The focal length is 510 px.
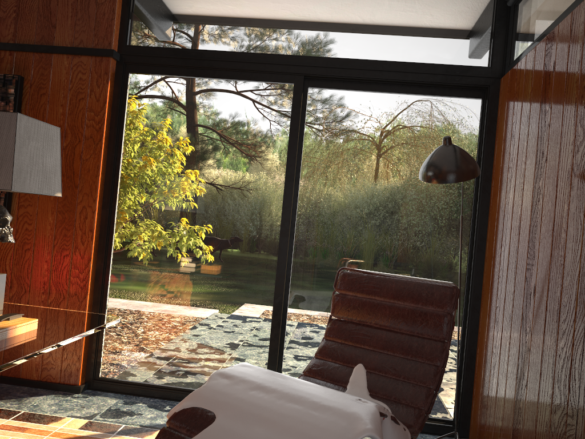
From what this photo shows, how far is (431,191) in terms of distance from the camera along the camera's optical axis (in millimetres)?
2851

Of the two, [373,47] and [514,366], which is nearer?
[514,366]

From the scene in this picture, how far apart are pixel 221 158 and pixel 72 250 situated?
1.01m

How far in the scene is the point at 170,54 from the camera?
2.95 m

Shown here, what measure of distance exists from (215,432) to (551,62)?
1899 millimetres

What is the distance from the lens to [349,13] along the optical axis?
287 centimetres

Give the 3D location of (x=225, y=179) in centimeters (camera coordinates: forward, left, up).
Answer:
(292, 38, 23)

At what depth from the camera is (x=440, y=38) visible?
9.25ft

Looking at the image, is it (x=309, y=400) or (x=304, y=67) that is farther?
(x=304, y=67)

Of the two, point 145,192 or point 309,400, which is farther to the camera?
point 145,192

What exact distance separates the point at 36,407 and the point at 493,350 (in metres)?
2.34

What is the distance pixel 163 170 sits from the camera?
296 cm

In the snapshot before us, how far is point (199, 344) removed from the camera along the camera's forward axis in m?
2.92

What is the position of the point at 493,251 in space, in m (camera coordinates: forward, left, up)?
(2.62, -1.04, -0.17)

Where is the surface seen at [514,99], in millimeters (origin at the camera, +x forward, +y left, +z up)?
(2502, -1096, 594)

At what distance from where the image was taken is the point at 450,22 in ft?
9.24

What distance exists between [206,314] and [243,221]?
1.88 feet

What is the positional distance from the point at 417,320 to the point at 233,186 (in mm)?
1308

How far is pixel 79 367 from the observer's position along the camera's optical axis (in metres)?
2.90

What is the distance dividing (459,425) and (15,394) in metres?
2.43

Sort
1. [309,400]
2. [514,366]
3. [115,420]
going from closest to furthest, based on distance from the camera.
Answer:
[309,400] → [514,366] → [115,420]

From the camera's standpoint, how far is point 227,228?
9.56ft

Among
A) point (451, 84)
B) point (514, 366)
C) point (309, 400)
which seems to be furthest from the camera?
point (451, 84)
